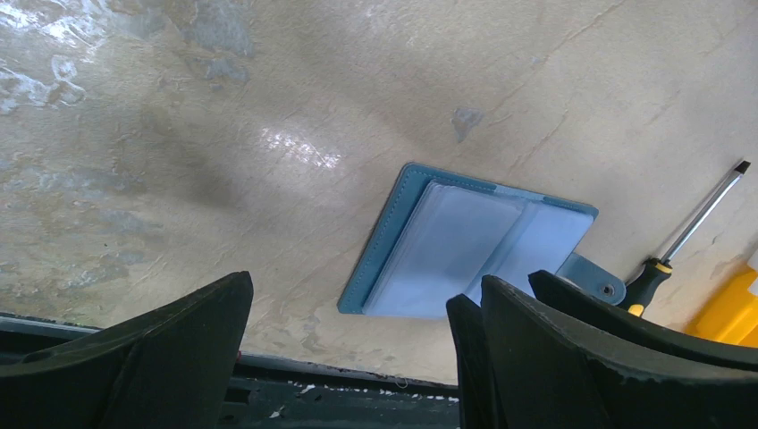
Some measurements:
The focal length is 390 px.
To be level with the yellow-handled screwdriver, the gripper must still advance 0.107 metres.
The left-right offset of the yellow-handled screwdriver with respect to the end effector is 0.246 metres to the right.
